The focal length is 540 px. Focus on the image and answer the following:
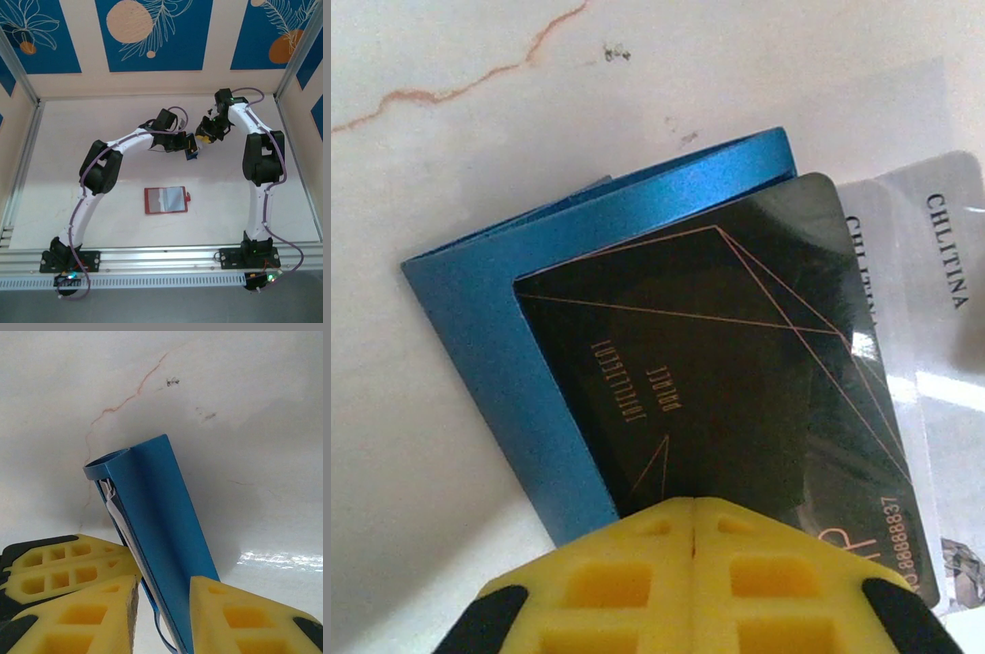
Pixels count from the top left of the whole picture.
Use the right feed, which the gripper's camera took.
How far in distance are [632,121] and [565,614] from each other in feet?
0.300

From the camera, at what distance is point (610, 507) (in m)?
0.087

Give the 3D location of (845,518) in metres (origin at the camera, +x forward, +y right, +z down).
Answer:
(0.089, 0.032, 0.033)

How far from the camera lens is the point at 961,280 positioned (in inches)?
3.32

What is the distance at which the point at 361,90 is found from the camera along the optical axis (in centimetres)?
8.2

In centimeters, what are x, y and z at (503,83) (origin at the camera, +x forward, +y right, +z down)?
(9.5, -2.7, -4.3)

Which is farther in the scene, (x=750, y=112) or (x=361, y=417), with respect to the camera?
(x=750, y=112)

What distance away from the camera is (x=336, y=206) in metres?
0.080

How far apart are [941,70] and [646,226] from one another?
185 millimetres

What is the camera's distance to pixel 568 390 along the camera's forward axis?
0.265 feet

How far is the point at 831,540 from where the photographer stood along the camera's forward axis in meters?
0.091

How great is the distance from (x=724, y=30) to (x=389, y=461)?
0.116 meters

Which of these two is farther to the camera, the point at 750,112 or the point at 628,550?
the point at 750,112

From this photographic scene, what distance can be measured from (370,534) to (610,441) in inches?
1.60

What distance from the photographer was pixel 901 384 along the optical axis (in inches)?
3.40

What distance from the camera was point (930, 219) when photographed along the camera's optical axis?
83 mm
